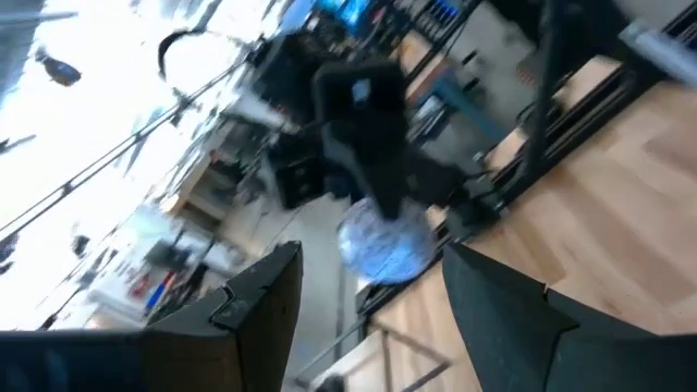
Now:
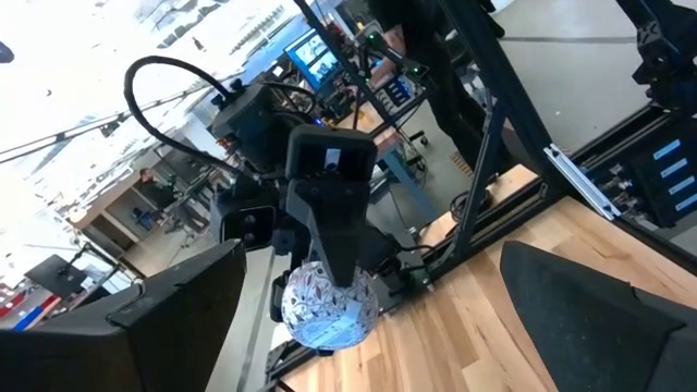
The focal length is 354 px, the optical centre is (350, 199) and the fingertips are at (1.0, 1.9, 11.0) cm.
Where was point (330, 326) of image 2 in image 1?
[388, 258]
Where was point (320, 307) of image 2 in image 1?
[374, 242]
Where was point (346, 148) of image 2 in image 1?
[372, 78]
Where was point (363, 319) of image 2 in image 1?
[418, 248]
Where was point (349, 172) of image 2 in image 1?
[381, 104]
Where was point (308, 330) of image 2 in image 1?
[368, 265]
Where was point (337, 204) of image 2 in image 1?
[374, 138]
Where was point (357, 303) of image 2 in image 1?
[408, 233]
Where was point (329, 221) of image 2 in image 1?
[369, 157]
